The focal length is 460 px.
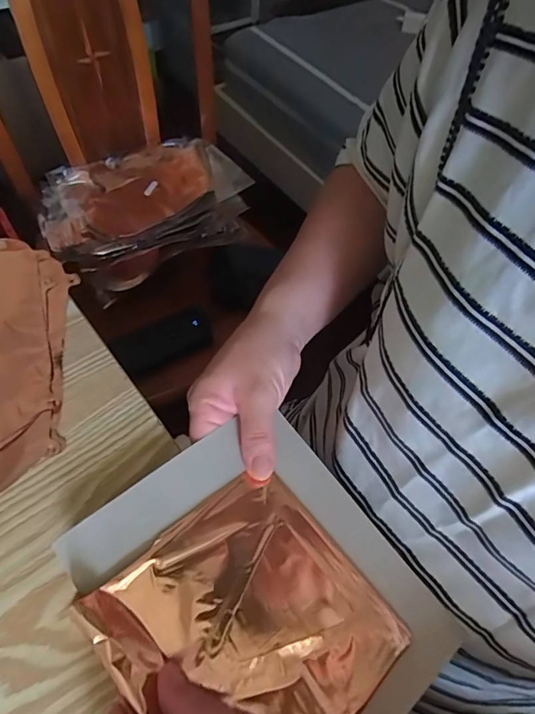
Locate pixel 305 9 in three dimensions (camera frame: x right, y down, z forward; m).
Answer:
(0.188, -1.701, 2.239)

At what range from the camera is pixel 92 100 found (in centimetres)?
79.3

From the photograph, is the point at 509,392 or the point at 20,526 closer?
the point at 509,392

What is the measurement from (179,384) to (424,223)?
1.690ft

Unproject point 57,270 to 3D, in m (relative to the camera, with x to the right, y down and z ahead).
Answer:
(-0.185, -0.076, 0.402)

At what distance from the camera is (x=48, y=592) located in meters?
0.27

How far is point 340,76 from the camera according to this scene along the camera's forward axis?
1.61 m

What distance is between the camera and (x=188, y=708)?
0.22 meters

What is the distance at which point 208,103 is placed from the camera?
90.9 centimetres

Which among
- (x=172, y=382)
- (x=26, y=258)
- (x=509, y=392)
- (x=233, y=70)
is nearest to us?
(x=509, y=392)

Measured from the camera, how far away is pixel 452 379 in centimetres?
23.5

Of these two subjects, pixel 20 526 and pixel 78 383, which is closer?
pixel 20 526

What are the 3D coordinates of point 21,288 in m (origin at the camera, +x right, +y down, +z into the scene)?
(-0.216, -0.060, 0.401)

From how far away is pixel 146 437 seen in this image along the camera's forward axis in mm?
323

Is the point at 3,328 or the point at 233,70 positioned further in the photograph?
the point at 233,70

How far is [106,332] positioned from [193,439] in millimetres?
505

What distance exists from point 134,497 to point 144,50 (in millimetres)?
790

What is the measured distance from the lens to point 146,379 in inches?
27.71

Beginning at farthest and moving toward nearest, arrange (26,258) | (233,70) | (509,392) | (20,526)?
1. (233,70)
2. (26,258)
3. (20,526)
4. (509,392)

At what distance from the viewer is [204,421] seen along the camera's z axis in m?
0.31

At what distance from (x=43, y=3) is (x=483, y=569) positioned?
3.305 feet

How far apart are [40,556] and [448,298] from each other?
28.1 cm

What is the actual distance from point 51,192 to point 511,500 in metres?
0.86
